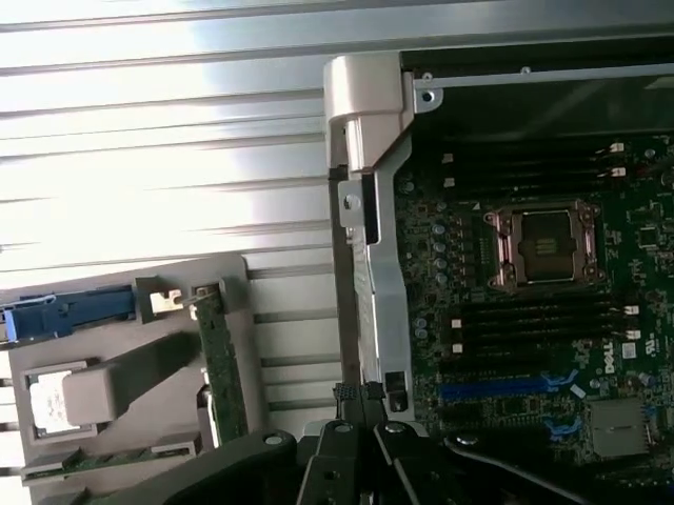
Query: depth from camera for the processor socket near (547, 245)
No need to be exact. Use a full sentence.
Result: From the look of it, the processor socket near (547, 245) is 35cm from the camera.
Query: What's the range from the camera to pixel (431, 378)? No need to be exact. Tell me briefly.
Result: Pixel (431, 378) appears at a camera distance of 35cm.
Query: Tell me the distance from the viewpoint to pixel (535, 260). No need to be exact. Tell me briefly.
Result: Pixel (535, 260) appears at a camera distance of 35cm.
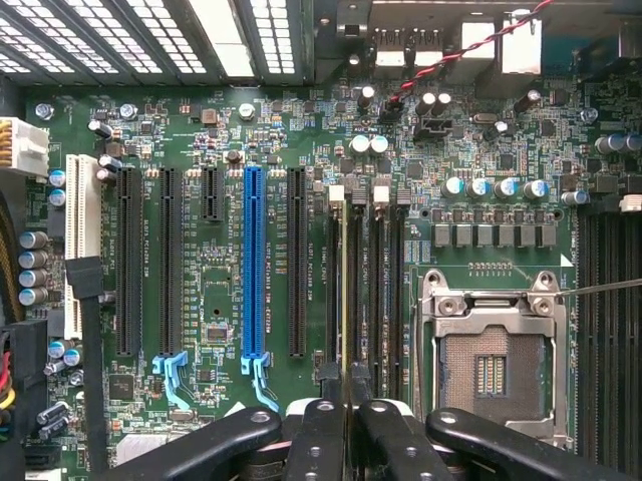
Query: depth from camera for the glossy green motherboard near (301, 131)
No need to be exact. Use a full sentence.
Result: From the look of it, the glossy green motherboard near (301, 131) is 20cm from the camera.
Query: What's the range from the camera to the processor socket near (492, 366)? No need to be exact. Use a full sentence.
Result: The processor socket near (492, 366) appears at a camera distance of 19cm.
Query: Tell me the distance from the viewpoint to pixel (484, 137). No need to be exact. Tell me briefly.
Result: Pixel (484, 137) appears at a camera distance of 20cm.
